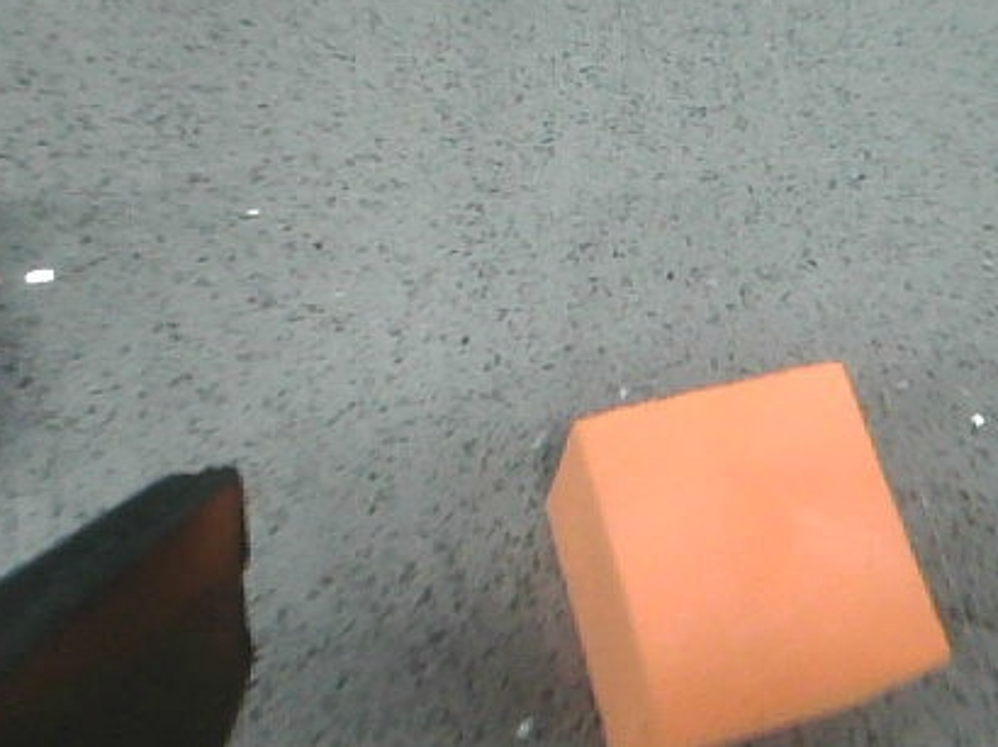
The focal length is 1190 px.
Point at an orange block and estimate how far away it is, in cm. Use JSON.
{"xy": [750, 599], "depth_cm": 22.3}
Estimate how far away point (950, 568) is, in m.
0.301
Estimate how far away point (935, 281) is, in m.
0.343
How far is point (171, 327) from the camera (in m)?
0.292
